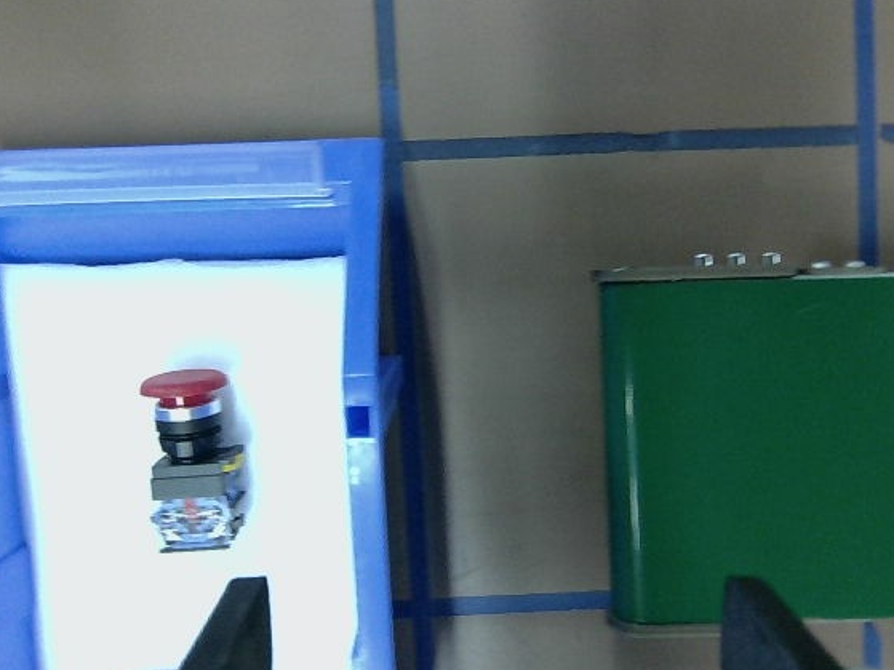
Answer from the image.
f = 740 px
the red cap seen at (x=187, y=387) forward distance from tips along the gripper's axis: 0.162 m
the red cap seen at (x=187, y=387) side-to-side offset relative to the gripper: left by 0.125 m
